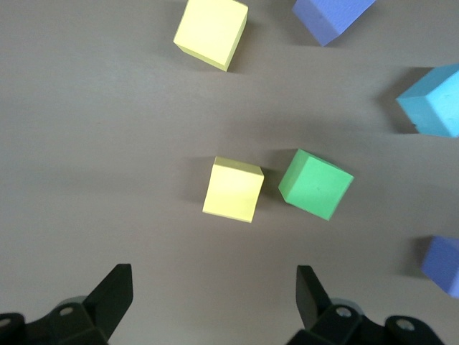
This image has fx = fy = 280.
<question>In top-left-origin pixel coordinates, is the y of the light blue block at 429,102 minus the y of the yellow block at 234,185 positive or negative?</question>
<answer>Negative</answer>
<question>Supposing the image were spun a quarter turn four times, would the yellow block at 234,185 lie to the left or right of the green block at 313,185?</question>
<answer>Left</answer>
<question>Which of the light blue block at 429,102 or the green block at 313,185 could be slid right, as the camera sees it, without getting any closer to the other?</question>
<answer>The light blue block</answer>
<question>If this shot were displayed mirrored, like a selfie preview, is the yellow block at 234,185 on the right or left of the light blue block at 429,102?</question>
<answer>Right</answer>
